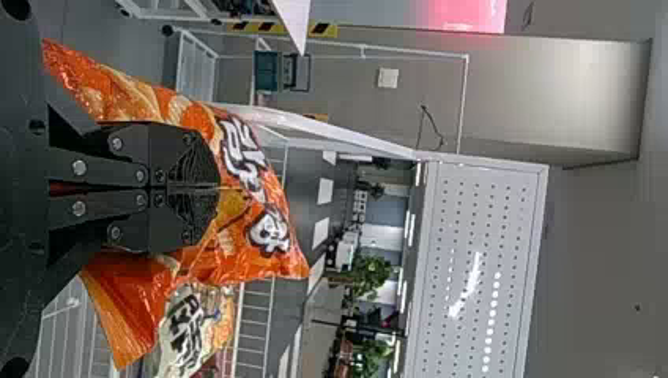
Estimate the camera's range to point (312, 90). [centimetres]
229.2 cm
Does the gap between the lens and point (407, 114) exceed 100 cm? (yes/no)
Yes
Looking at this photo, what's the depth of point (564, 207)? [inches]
108.1 in
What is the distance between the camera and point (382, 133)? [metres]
2.251 m
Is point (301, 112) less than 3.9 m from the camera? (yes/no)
Yes
